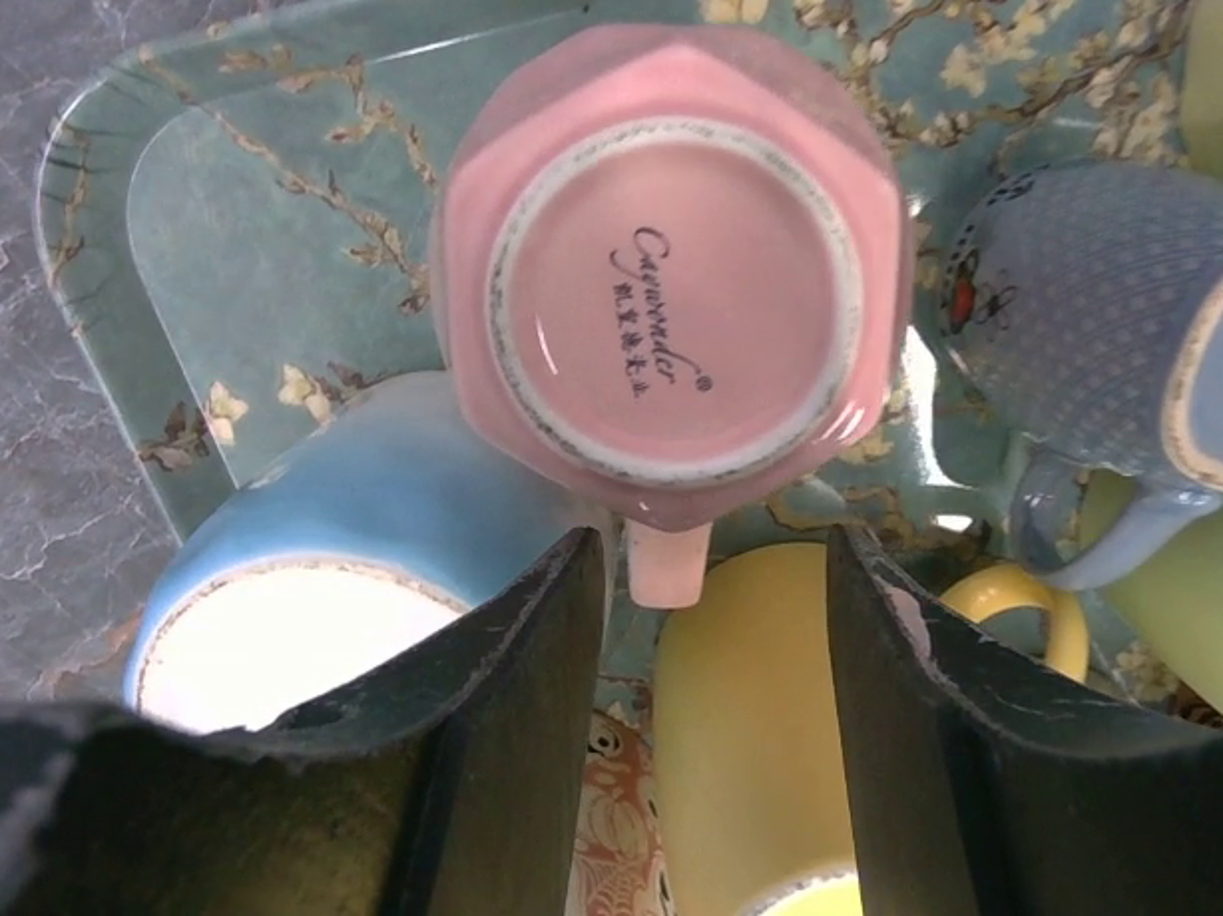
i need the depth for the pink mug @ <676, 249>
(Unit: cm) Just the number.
10.7

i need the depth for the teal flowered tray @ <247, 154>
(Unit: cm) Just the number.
20.1

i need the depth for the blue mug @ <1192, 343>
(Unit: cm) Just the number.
13.9

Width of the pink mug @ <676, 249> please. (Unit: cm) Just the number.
6.7

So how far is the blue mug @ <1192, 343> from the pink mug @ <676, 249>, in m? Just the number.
0.088

